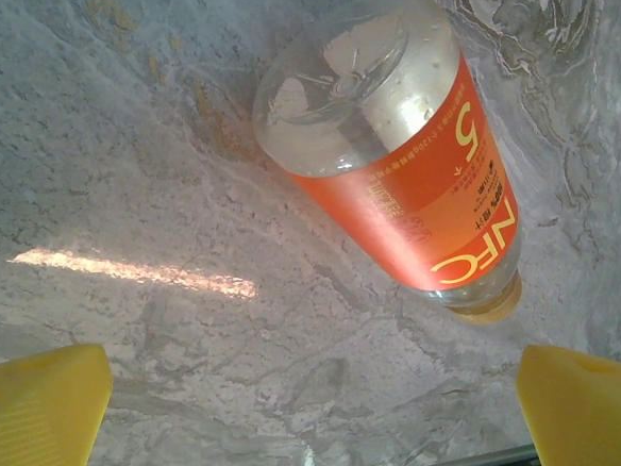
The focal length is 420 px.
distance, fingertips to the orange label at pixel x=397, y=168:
5.3 centimeters
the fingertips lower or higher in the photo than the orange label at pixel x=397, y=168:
lower
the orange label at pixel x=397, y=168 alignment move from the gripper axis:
right by 2.2 centimeters, then up by 3.5 centimeters
